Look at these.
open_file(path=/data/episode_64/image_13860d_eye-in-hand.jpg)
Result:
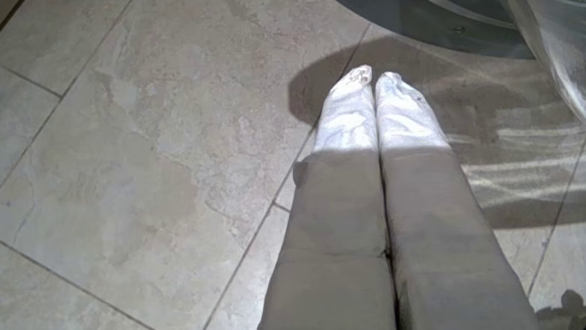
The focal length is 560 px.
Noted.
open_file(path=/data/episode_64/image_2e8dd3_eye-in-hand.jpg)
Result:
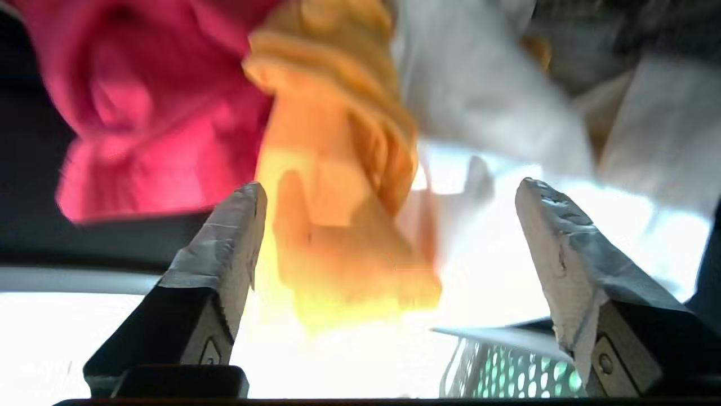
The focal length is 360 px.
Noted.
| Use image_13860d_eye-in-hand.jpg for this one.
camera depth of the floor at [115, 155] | 825 millimeters |
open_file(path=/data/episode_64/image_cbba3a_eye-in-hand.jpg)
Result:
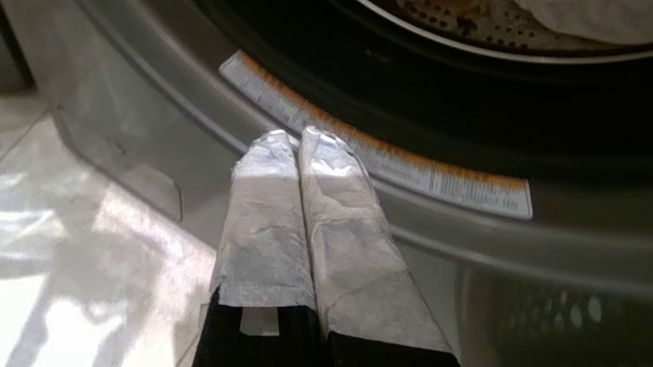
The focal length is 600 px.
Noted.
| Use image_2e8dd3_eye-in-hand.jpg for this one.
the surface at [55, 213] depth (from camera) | 165 millimeters |
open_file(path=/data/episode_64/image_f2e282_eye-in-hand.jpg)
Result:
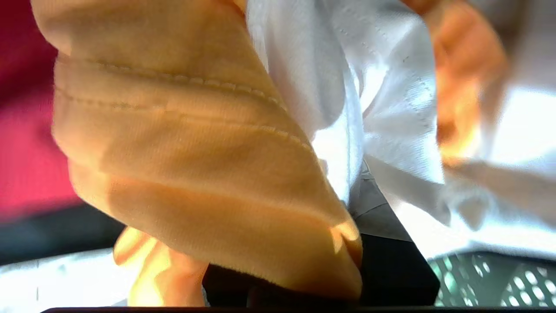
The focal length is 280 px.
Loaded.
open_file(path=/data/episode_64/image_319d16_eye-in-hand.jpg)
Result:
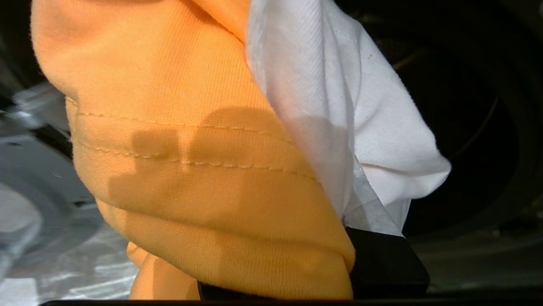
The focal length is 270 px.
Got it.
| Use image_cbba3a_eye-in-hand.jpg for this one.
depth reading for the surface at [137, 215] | 752 millimeters |
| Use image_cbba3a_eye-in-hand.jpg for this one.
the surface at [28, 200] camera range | 727 millimeters |
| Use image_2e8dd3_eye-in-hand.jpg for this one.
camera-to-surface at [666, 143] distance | 198 millimeters |
